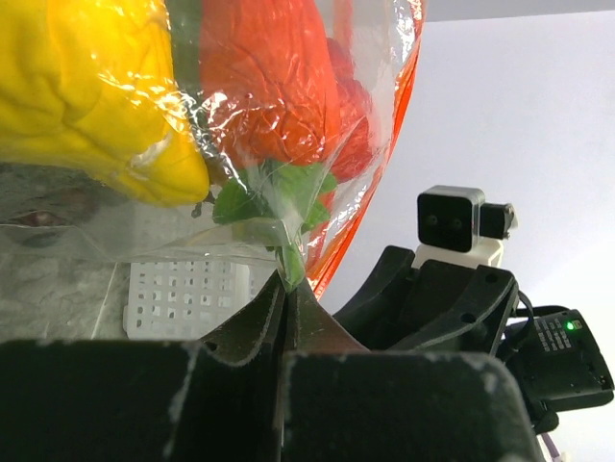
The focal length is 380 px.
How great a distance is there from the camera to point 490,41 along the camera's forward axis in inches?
29.25

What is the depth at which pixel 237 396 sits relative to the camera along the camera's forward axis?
0.05m

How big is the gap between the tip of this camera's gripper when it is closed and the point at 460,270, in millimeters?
142

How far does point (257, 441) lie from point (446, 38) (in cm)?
86.8

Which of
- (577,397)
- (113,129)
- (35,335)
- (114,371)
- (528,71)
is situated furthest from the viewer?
(528,71)

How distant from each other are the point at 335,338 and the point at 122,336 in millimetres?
246

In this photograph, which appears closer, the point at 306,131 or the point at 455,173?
the point at 306,131

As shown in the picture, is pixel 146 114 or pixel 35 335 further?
pixel 35 335

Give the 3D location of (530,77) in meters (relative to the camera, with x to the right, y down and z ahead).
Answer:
(0.438, -0.303, 0.724)

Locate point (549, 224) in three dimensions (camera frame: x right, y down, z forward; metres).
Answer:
(0.456, -0.016, 0.699)

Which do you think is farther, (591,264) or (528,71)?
(528,71)

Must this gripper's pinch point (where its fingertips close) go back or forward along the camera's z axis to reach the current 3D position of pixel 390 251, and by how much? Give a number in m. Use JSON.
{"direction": "forward", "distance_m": 0.118}

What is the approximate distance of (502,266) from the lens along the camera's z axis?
71.0 centimetres

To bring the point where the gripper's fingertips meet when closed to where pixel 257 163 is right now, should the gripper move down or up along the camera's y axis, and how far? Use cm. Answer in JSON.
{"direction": "up", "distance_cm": 3.7}

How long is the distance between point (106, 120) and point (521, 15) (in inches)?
35.09

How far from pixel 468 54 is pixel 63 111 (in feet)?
2.76

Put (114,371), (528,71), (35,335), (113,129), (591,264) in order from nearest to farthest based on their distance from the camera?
(114,371) → (113,129) → (35,335) → (591,264) → (528,71)

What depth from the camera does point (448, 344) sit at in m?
0.20

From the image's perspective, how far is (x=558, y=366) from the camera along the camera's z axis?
251 mm

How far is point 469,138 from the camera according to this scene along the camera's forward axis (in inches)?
29.02

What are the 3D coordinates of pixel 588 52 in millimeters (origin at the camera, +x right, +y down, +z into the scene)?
(537, -344, 708)

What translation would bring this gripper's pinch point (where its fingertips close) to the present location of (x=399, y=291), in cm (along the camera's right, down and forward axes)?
(6.8, 2.1, 10.2)

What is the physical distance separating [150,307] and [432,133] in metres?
0.66

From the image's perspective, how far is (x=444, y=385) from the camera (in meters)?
0.03

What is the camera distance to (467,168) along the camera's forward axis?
0.73 meters

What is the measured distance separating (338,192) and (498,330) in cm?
13.4

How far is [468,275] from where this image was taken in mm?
239
